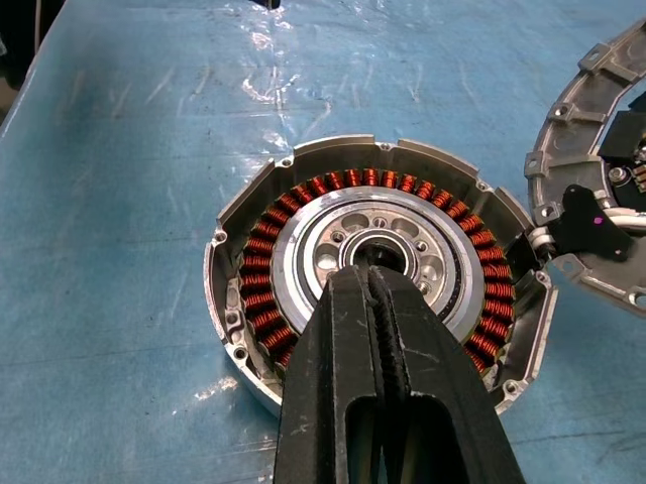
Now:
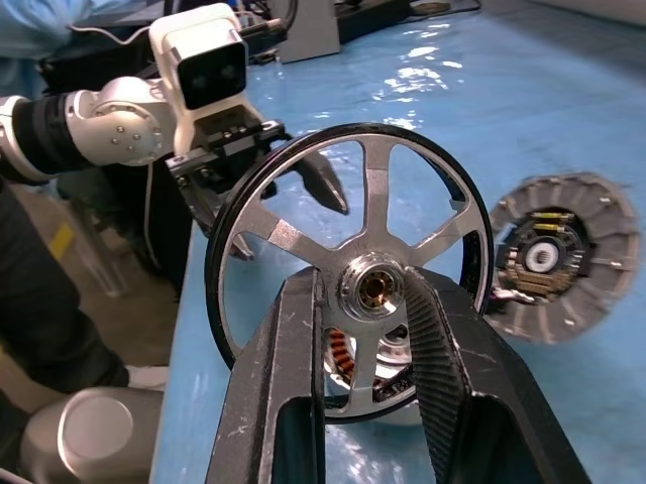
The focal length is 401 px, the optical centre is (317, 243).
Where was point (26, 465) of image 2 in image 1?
out of view
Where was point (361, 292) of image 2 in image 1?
moved
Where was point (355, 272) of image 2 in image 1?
moved
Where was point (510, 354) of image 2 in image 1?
on the gripper
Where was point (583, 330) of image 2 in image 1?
out of view
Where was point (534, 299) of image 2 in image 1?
out of view
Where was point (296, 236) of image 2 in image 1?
moved
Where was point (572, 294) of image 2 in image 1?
out of view
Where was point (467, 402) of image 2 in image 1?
on the gripper
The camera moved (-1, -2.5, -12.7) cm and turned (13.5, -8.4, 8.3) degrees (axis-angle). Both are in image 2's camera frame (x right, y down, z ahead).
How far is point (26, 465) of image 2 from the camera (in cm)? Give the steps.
Same point in image 1: out of view, so can't triangulate
Depth ≈ 34.5 cm
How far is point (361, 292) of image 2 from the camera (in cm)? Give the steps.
Same point in image 1: it moved, so can't triangulate
Depth ≈ 10.3 cm
